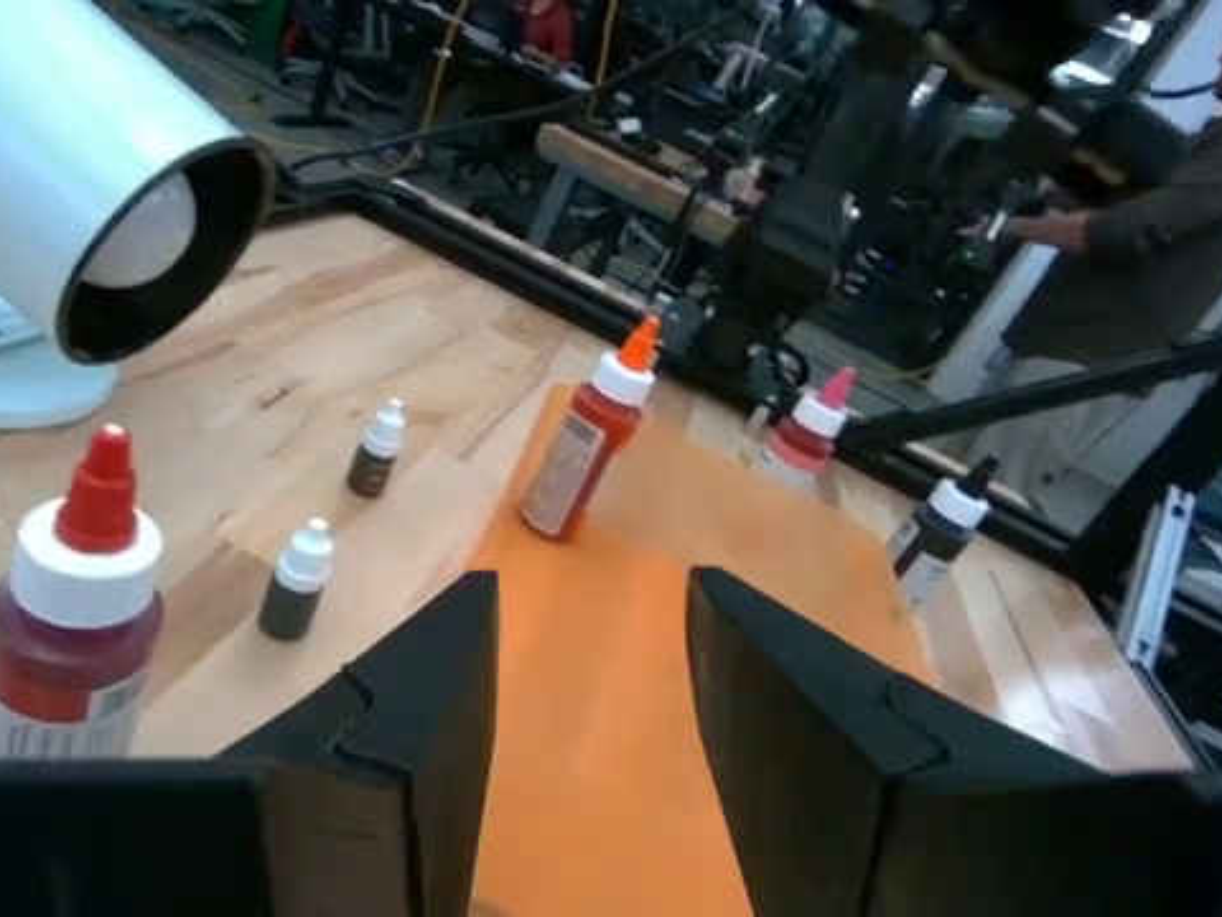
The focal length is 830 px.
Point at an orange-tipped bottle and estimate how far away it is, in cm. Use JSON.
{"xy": [607, 406], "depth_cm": 38.9}
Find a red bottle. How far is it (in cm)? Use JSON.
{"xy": [75, 607], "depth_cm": 16.5}
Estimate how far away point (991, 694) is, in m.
0.48
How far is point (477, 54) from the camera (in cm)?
424.1
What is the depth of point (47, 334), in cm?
28.7
